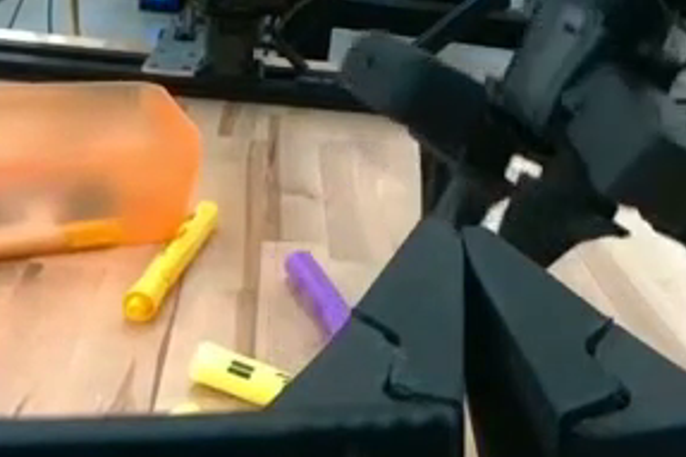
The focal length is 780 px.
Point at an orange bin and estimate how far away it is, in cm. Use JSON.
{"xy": [3, 171], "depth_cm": 42.0}
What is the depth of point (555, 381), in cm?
6.5
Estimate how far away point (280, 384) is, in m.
0.343
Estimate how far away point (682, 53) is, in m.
0.303
